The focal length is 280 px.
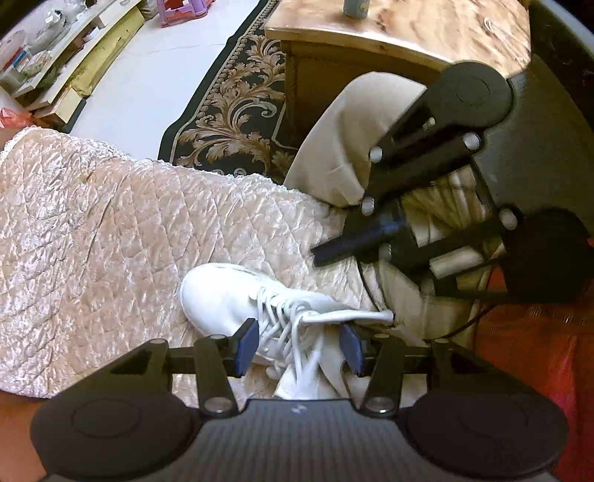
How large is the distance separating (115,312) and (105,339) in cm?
5.3

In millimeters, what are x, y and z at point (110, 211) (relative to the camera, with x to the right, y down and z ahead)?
(-330, -81, 382)

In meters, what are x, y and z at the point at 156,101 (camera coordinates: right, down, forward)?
(-0.637, -0.686, 0.928)

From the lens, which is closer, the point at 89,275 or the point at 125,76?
the point at 89,275

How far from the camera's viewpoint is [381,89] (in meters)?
0.251

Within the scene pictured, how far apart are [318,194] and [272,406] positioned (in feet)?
1.197

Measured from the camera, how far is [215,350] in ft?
0.286

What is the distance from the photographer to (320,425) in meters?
0.055

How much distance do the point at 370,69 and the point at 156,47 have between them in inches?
53.14

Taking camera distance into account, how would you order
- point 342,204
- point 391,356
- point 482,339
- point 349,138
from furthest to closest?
point 342,204 → point 349,138 → point 482,339 → point 391,356

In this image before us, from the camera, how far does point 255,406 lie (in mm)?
61

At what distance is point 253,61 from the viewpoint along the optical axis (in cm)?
92.5

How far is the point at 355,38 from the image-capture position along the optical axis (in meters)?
0.359

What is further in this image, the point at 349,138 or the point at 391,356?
the point at 349,138

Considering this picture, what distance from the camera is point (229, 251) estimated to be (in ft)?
1.173

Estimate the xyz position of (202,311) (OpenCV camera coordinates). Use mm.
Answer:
(-112, 59, 288)

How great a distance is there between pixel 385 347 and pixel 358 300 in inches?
10.19

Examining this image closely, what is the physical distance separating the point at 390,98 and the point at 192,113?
2.991 ft

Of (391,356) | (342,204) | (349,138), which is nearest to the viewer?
(391,356)

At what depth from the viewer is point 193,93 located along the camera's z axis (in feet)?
3.006

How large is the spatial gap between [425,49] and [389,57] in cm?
7.1

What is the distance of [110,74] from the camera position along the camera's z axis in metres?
0.996

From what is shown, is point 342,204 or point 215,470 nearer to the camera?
point 215,470
